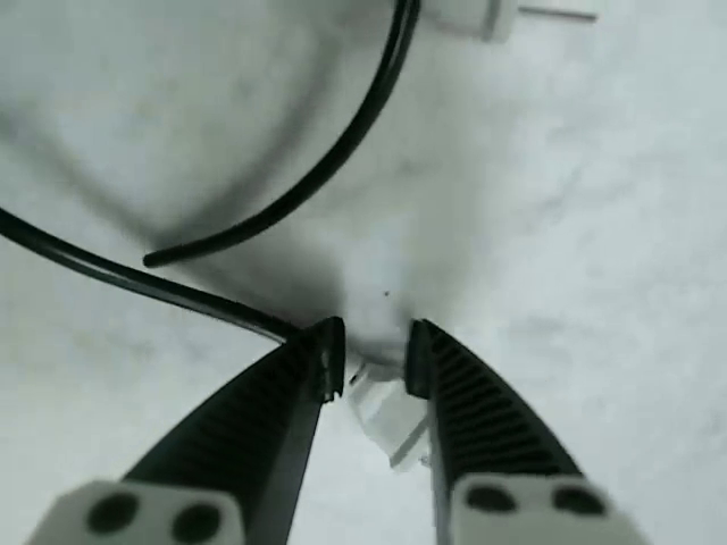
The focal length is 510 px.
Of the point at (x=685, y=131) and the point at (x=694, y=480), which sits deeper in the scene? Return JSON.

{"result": "point at (x=694, y=480)"}

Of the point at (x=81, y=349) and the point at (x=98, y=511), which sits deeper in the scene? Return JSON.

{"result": "point at (x=81, y=349)"}

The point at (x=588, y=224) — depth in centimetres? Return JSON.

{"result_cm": 11.6}

